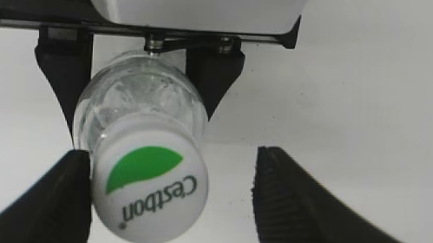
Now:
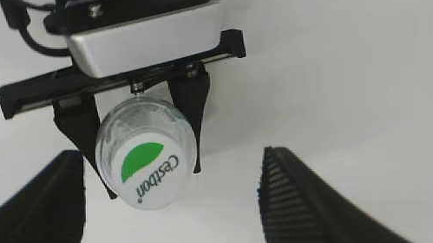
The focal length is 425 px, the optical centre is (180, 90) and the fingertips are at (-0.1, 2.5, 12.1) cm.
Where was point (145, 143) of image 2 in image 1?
[156, 146]
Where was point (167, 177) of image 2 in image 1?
[173, 205]
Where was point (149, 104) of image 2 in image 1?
[166, 76]
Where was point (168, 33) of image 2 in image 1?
out of view
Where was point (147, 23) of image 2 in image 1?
out of view
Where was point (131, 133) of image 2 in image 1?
[134, 109]
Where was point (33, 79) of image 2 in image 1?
out of view
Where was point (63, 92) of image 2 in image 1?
[58, 19]
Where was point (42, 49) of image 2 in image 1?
out of view
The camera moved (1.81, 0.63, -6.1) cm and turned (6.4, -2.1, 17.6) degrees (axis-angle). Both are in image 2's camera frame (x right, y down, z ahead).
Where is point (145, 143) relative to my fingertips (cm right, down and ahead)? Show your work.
Same point in image 1: (156, 146)
Lens distortion: small
Without the rotation = (156, 146) rotated by (-6.4, 2.1, -17.6) degrees = (197, 197)
Disparity in y = 197 - 143 = 54 px
Pixels from centre = 197 - 90 = 107 px
Depth = (focal length · move down - pixels from centre · move ahead) / disparity = (425 · 0.63 - 107 · (-6.1)) / 54 = (267.75 - (-652.7)) / 54 = 920.45 / 54 = 17.0 cm
Right of the camera = (x - centre x) · depth / focal length = (145 - 180) · 17.0 / 425 = -1.4 cm
Down from the camera = (y - centre y) · depth / focal length = (143 - 90) · 17.0 / 425 = 2.1 cm
From the fingertips = (right, down, depth) - fingertips = (-1.4, 2.1, 17.0) - (-0.1, 2.5, 12.1) = (-1.3, -0.4, 4.9) cm
Would closing now pinch that exact spot? no
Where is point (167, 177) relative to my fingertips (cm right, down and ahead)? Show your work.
Same point in image 1: (173, 205)
Lens distortion: small
Without the rotation = (173, 205) rotated by (-6.4, 2.1, -17.6) degrees = (232, 251)
Disparity in y = 251 - 177 = 74 px
Pixels from centre = 251 - 90 = 161 px
Depth = (focal length · move down - pixels from centre · move ahead) / disparity = (425 · 0.63 - 161 · (-6.1)) / 74 = (267.75 - (-982.1)) / 74 = 1249.85 / 74 = 16.9 cm
Right of the camera = (x - centre x) · depth / focal length = (167 - 180) · 16.9 / 425 = -0.5 cm
Down from the camera = (y - centre y) · depth / focal length = (177 - 90) · 16.9 / 425 = 3.5 cm
From the fingertips = (right, down, depth) - fingertips = (-0.5, 3.5, 16.9) - (-0.1, 2.5, 12.1) = (-0.4, 1.0, 4.8) cm
Would closing now pinch that exact spot? no
